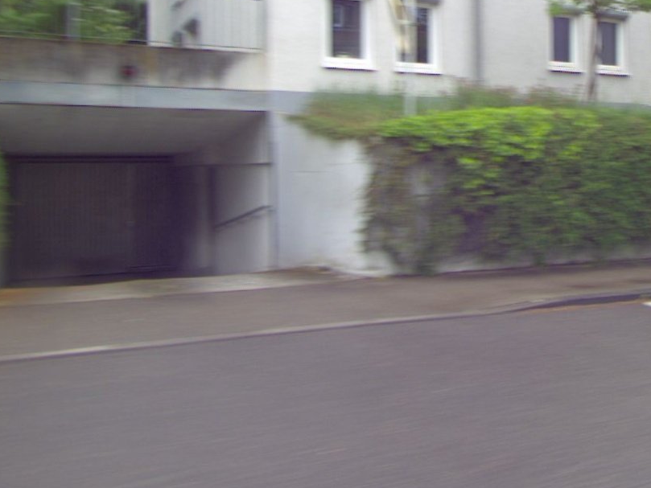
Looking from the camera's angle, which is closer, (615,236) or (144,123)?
(615,236)

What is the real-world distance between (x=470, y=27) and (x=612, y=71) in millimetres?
3056

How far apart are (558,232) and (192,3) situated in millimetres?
8406

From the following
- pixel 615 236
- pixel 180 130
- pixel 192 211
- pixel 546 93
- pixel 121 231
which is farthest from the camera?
pixel 121 231

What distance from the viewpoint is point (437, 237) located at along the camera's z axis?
896cm

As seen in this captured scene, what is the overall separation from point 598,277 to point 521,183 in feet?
5.04

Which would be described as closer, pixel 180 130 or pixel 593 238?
pixel 593 238

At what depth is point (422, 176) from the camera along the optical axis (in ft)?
29.3

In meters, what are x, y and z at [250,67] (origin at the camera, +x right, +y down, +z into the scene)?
(-1.07, -2.47, 11.67)

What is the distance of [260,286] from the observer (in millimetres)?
8412

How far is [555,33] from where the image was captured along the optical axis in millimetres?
13065

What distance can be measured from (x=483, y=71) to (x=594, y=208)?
385cm

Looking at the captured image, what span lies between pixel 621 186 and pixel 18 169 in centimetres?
1319

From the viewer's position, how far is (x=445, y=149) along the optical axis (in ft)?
29.3

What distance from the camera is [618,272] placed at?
9.11 metres

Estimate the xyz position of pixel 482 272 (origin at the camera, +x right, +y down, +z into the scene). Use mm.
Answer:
(1817, 329, 9096)

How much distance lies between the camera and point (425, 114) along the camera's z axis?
9049 millimetres

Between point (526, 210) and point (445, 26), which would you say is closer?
point (526, 210)

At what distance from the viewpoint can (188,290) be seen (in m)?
8.37

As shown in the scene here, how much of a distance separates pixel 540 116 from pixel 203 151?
6957 millimetres

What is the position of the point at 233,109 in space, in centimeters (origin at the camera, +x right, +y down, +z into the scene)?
(-132, -191, 1189)

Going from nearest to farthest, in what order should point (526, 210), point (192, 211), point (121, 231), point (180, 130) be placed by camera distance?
point (526, 210), point (180, 130), point (192, 211), point (121, 231)

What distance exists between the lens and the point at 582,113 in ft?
31.3
